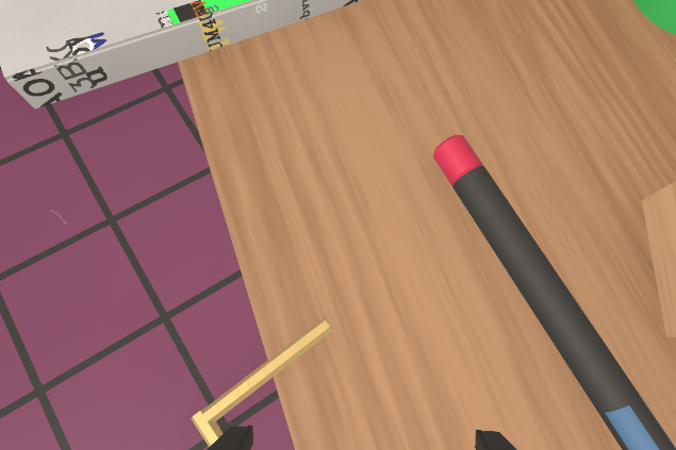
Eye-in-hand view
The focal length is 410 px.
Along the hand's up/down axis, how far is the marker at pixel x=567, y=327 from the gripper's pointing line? Up: 0.024m.
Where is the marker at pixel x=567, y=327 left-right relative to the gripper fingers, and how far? Right: 0.059m.
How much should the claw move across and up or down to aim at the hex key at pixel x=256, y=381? Left: 0.030m, up: 0.010m.
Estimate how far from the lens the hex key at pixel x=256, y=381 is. 0.113m.
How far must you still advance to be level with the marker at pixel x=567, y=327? 0.018m.
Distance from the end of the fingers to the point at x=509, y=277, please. 0.069m.
